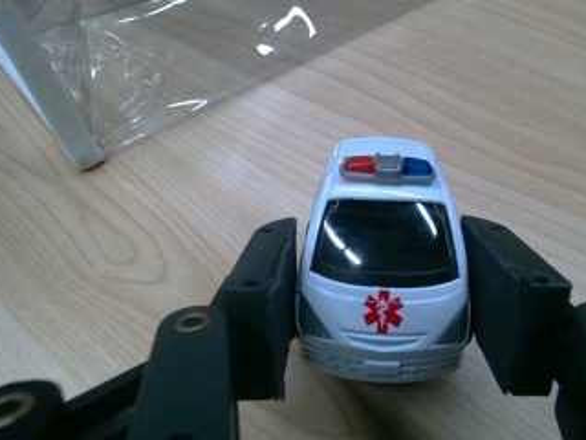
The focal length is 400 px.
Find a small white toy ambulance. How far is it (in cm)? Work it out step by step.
Pixel: (381, 305)
Endpoints: (301, 260), (466, 260)
Size in the image = 466 - 301 = 165 px
Actual size ≈ 3.4 cm
Distance = focal length · actual size / size in the image = 400 · 3.4 / 165 = 8.2 cm
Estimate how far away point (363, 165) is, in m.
0.088
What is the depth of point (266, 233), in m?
0.090
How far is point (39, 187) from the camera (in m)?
0.155
